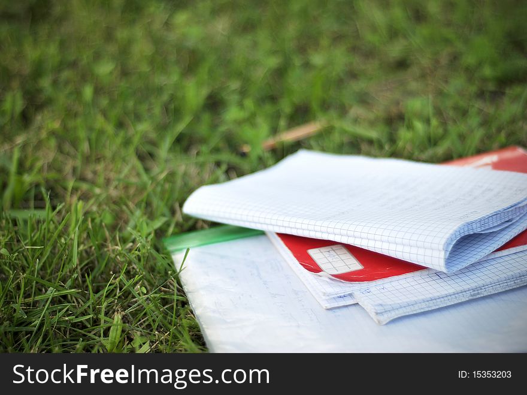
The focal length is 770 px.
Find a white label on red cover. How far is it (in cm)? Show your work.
Location: (335, 259)
Opposite edges: (307, 252), (363, 267)
Size in pixels = √((363 - 307)² + (267 - 252)²) = 58 px
Physical size ≈ 3.9 cm
Depth = focal length · physical size / size in pixels = 770 · 3.9 / 58 = 51.8 cm
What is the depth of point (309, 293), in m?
0.506
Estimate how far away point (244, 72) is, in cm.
82.4
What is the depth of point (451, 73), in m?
0.810
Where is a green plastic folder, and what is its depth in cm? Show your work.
Location: (207, 237)
Opposite edges: (164, 243), (261, 231)
Size in pixels = √((261 - 164)² + (243 - 231)²) = 98 px
Physical size ≈ 7.3 cm
Depth = focal length · physical size / size in pixels = 770 · 7.3 / 98 = 57.4 cm
